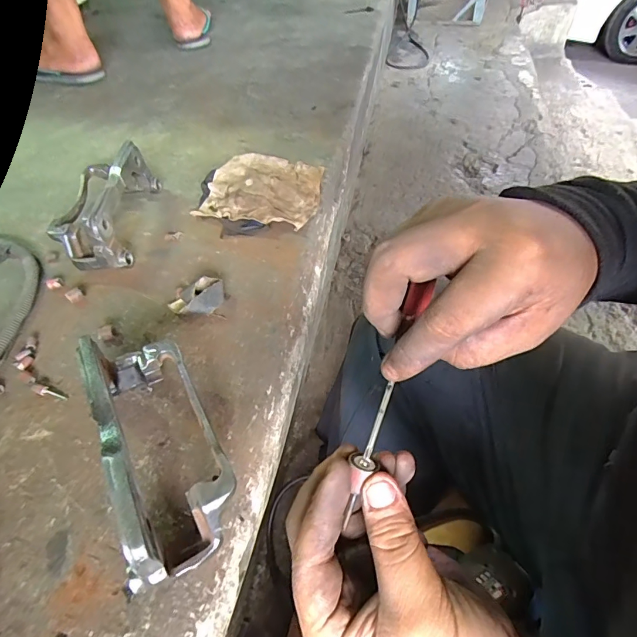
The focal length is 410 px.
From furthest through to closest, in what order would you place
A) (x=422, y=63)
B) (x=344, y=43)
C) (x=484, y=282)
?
(x=422, y=63), (x=344, y=43), (x=484, y=282)

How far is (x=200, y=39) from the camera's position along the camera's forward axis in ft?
3.330

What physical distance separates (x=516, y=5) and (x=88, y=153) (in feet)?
6.477

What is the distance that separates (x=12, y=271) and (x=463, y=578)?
1.834 ft

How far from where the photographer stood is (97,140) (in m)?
0.709

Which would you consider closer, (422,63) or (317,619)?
(317,619)

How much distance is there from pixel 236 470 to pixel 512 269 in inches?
10.58

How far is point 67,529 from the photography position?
305 millimetres

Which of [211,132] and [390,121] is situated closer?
[211,132]

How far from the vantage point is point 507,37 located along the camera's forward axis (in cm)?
164.2

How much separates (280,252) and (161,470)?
0.907ft

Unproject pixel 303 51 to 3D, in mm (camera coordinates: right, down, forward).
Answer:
(-36, -636, 980)

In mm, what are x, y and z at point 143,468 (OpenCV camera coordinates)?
(-141, 122, 333)

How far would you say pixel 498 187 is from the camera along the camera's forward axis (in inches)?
39.21

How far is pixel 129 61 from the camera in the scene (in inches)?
38.65

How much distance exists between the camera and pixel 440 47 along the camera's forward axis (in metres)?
1.626

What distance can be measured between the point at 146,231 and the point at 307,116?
397 millimetres

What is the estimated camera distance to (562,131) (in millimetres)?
1574

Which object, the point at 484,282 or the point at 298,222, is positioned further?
the point at 298,222

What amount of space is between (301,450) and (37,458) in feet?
1.041

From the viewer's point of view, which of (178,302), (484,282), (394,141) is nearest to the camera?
(484,282)

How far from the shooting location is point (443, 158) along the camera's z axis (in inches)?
43.23

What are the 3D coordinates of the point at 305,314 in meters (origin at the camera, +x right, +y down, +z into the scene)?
(-0.015, -0.004, 0.479)
